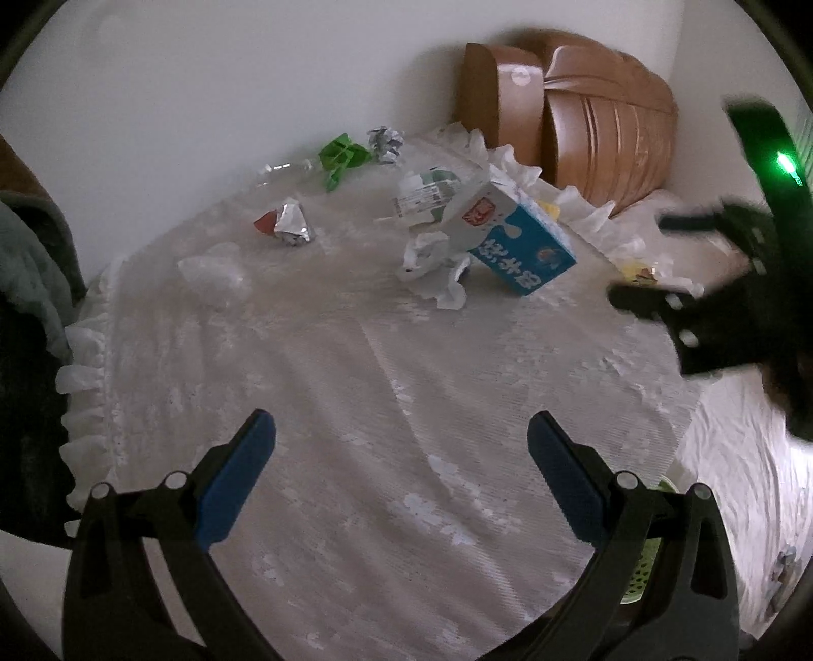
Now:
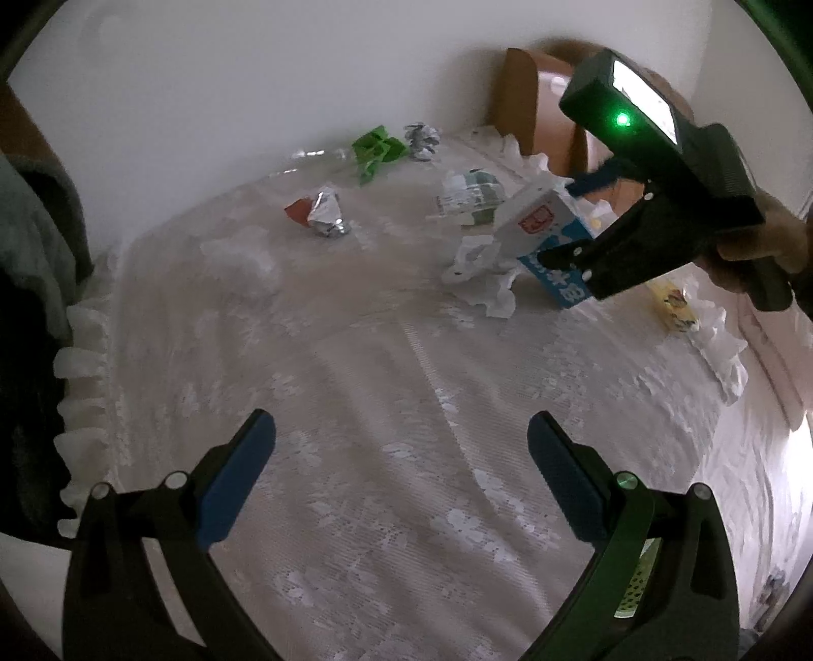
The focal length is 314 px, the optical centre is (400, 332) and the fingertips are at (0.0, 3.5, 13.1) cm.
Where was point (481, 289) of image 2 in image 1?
[438, 283]
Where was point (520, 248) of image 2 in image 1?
[468, 241]
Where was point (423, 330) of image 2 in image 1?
[380, 326]
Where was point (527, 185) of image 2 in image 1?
[472, 179]
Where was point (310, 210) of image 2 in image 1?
[276, 222]
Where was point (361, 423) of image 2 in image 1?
[321, 414]
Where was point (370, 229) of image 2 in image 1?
[333, 234]
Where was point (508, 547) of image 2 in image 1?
[466, 531]
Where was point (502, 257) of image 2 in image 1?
[453, 251]
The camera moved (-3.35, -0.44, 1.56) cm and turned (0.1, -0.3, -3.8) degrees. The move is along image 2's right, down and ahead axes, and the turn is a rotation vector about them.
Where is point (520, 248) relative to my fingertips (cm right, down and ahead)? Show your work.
Same point in image 1: (468, 241)
Lens distortion: too large to triangulate
Depth ~ 22.7 cm
Right of the camera ~ 9.4 cm
Down from the camera ~ -6.6 cm
Offset = (right, down, depth) - fingertips = (9.4, -6.6, 22.7) - (0.0, 3.5, 13.1) = (9.4, -10.1, 9.6) cm
Would the fingertips close on that exact spot? no
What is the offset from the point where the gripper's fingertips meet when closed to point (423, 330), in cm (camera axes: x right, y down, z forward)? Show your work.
Same point in image 1: (380, 326)
Lens distortion: small
Without the rotation = (380, 326) rotated by (-0.1, 0.3, 3.8) degrees = (382, 325)
Disparity in x = 382 - 423 = -41 px
Pixels from centre = 382 - 400 = -18 px
Depth = (focal length * move right - pixels from centre * move ahead) / disparity = (314 * (-3.35) - (-18) * 1.56) / (-41) = (-1051.9 - (-28.08)) / (-41) = -1023.82 / (-41) = 25.0 cm
Right of the camera = (x - centre x) * depth / focal length = (423 - 400) * 25.0 / 314 = 1.8 cm
Down from the camera = (y - centre y) * depth / focal length = (330 - 332) * 25.0 / 314 = -0.2 cm
Offset = (right, down, depth) - fingertips = (1.8, -0.2, 25.0) - (0.0, 3.5, 13.1) = (1.8, -3.7, 11.9) cm
Would the fingertips close on that exact spot? no
